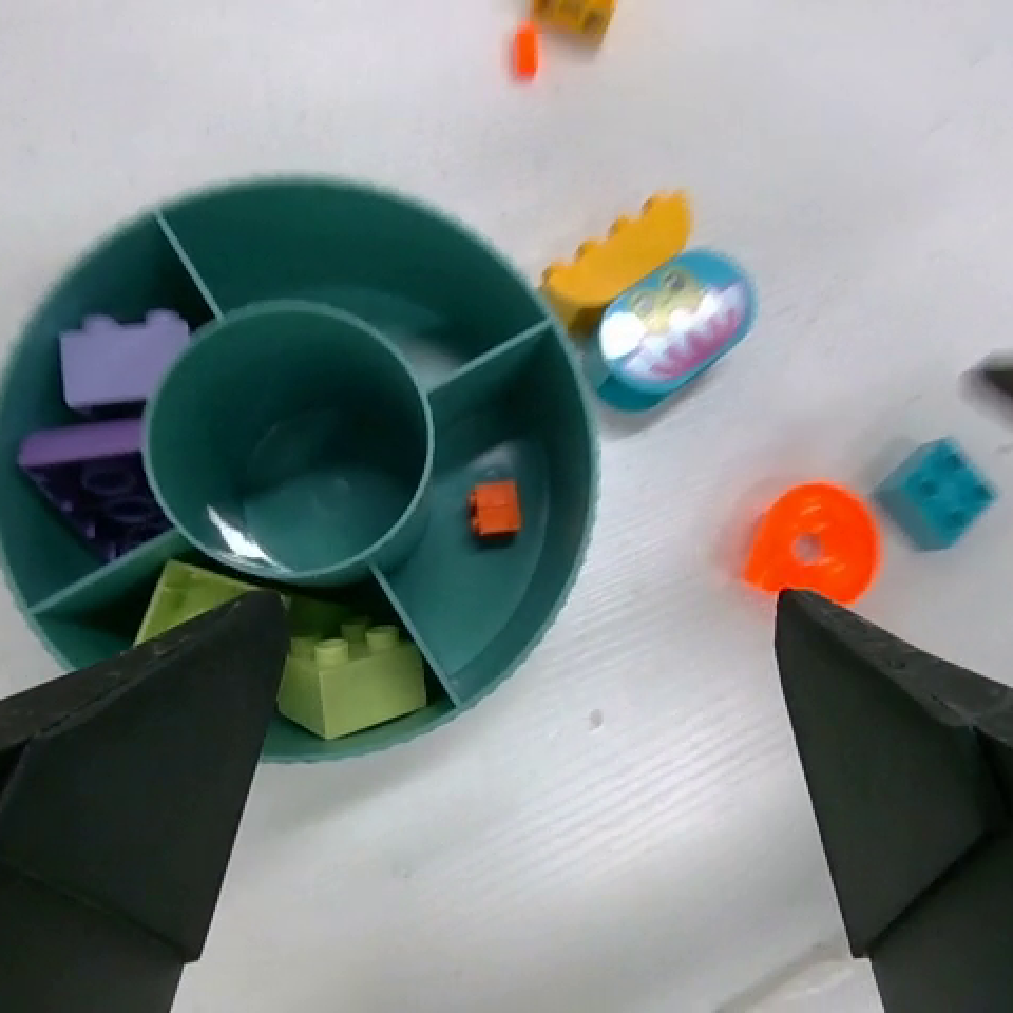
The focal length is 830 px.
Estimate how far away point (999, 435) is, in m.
0.347
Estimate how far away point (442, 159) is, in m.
0.319
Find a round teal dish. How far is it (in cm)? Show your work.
Position in the image: (463, 389)
Endpoints: (24, 333), (568, 585)
Size in the image = √((568 − 24)² + (585 − 333)²) = 600 px
True size ≈ 15.5 cm
Depth = focal length × true size ÷ size in the image = 830 × 15.5 ÷ 600 = 21.4 cm
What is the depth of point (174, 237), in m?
0.213
